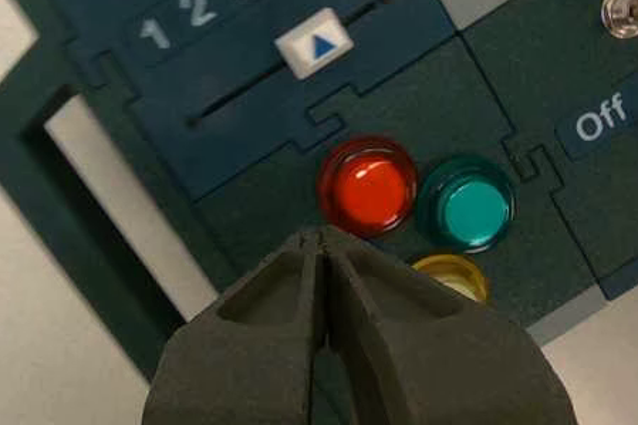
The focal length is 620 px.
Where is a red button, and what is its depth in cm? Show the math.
Position in the image: (368, 189)
Edges: (319, 175), (416, 197)
Size in pixels = √((416 − 319)² + (197 − 175)²) = 99 px
True size ≈ 3.1 cm
Distance = focal length × true size ÷ size in pixels = 620 × 3.1 ÷ 99 = 19.4 cm
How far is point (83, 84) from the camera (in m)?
0.186
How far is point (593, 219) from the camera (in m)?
0.206
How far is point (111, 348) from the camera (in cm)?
29.4
